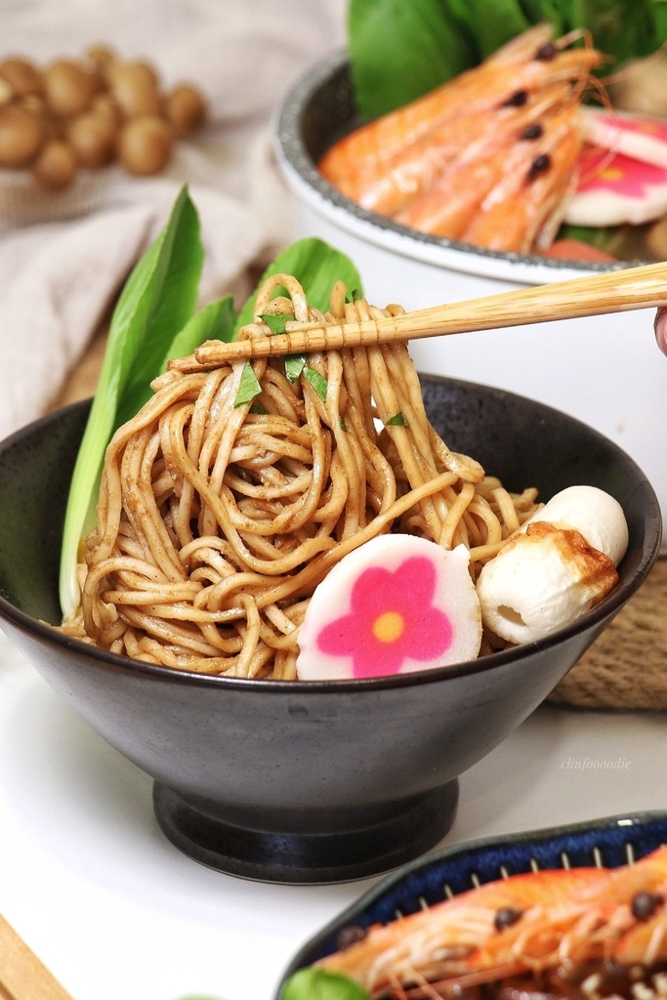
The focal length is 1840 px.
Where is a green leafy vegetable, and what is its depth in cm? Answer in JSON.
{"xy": [132, 364], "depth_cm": 55.7}
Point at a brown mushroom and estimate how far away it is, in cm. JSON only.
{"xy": [145, 145], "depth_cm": 82.4}
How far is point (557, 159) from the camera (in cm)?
64.8
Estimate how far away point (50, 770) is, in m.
0.509
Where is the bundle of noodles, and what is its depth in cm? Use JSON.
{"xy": [271, 499], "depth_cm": 48.9}
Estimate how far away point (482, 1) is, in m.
0.679
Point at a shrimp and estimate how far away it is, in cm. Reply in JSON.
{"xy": [462, 134], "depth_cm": 67.4}
